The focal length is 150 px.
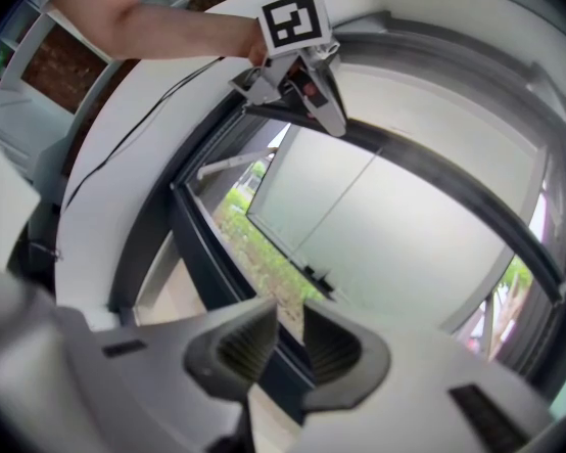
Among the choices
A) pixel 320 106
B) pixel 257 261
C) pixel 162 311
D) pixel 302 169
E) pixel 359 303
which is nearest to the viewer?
pixel 320 106

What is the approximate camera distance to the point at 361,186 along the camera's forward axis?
42.0 centimetres

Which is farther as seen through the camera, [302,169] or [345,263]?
[302,169]

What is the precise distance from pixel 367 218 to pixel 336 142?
271 millimetres

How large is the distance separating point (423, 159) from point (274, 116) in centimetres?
26.4

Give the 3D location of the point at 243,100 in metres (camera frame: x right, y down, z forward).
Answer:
(-0.119, -0.370, 0.372)

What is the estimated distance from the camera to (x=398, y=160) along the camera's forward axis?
16.9 cm

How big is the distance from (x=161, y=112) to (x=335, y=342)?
548 mm

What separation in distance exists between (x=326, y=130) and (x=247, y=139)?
0.371 m

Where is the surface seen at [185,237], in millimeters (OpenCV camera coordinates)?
(-211, 24, 302)

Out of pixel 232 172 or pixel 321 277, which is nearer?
pixel 321 277

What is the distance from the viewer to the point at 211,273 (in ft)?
0.787

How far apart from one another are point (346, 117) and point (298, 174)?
1.138ft

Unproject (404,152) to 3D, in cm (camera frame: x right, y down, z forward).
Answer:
(16.2, -9.9, 16.1)

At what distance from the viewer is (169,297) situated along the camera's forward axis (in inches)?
25.07

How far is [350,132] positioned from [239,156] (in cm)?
38.3

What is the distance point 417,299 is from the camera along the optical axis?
317 mm

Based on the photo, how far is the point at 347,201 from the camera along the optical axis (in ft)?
1.457

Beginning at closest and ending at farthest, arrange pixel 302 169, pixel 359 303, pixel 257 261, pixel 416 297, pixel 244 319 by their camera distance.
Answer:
pixel 244 319 → pixel 416 297 → pixel 359 303 → pixel 302 169 → pixel 257 261

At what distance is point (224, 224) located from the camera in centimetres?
214.5

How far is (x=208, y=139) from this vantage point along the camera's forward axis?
0.374 meters

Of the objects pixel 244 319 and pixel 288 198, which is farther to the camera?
pixel 288 198

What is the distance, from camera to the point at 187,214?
30.8 centimetres
